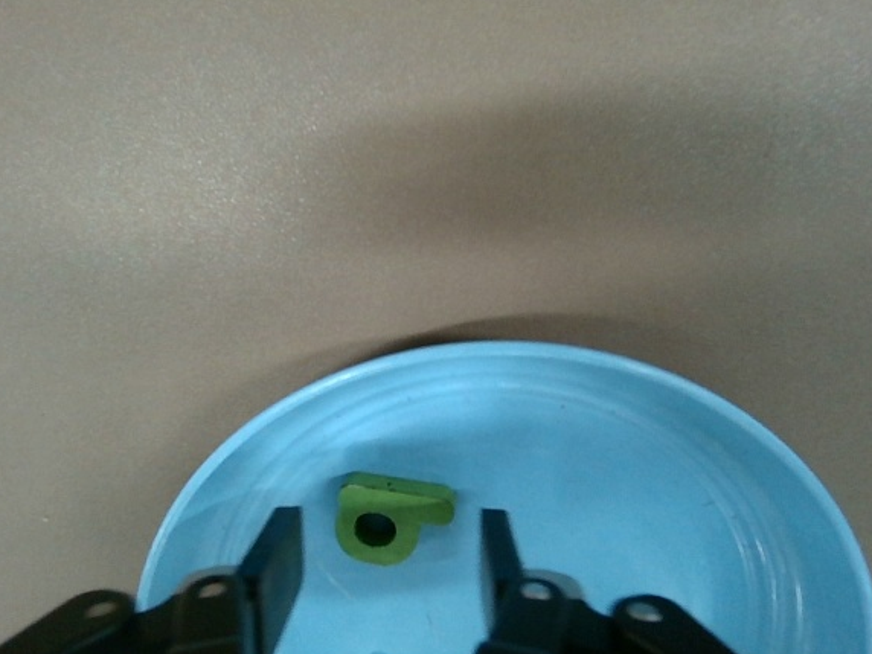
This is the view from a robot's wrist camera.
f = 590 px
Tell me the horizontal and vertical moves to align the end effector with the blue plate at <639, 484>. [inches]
right 2.8 inches, up 0.8 inches
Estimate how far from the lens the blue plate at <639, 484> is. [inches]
6.5 inches
